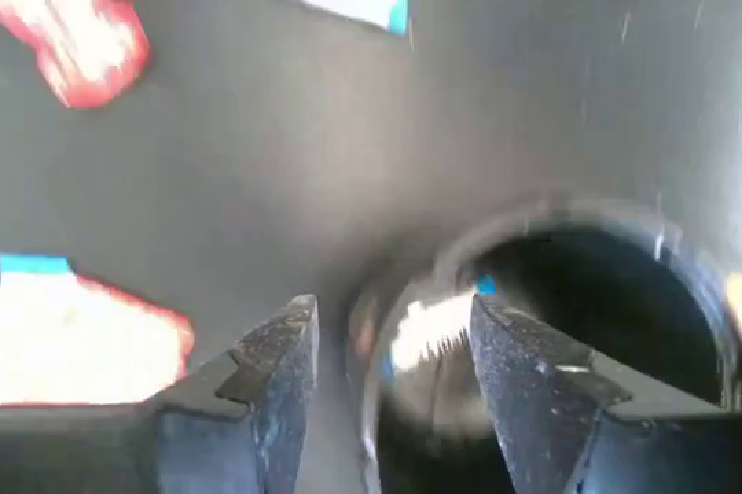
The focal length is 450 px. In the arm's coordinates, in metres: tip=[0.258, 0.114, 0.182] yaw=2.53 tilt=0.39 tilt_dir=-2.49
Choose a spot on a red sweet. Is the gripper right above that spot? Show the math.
Red sweet: at (85, 39)
Where the gripper would land: (331, 276)
Gap right in the image ≈ -0.137 m
Gap up in the image ≈ 0.132 m
Image right, in the arm's axes = (cos(yaw), sin(yaw)) = (cos(2.53), sin(2.53)) = (-0.819, 0.574)
Image up, in the arm's axes = (-sin(yaw), cos(yaw)) = (-0.574, -0.819)
Move = gap right * image right + gap up * image up = -0.137 * (-0.819, 0.574) + 0.132 * (-0.574, -0.819) = (0.036, -0.187) m
Goal = tip + move = (0.258, 0.114) + (0.036, -0.187) = (0.294, -0.073) m
Distance to move = sqrt(0.036^2 + (-0.187)^2) = 0.190 m
Lined up (within 0.02 m)? 0.190 >= 0.02, so no
